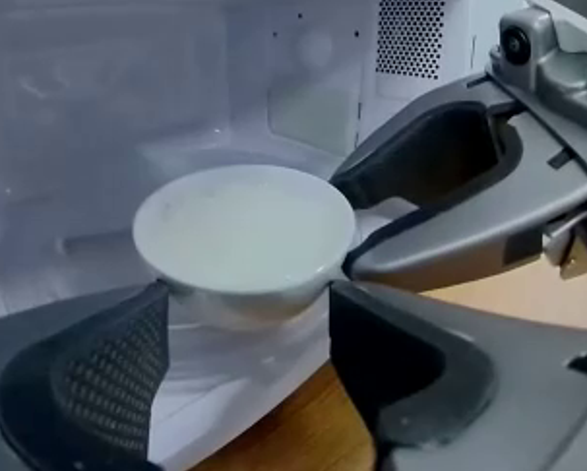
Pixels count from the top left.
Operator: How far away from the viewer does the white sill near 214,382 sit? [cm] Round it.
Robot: Approximately 13 cm.
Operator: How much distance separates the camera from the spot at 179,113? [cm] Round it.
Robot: Approximately 31 cm.
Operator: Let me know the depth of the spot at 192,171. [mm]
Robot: Approximately 285 mm.
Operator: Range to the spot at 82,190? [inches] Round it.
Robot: Approximately 9 in.
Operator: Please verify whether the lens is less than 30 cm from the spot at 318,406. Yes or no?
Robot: Yes.
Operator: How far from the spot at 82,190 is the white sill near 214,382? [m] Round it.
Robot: Approximately 0.21 m.
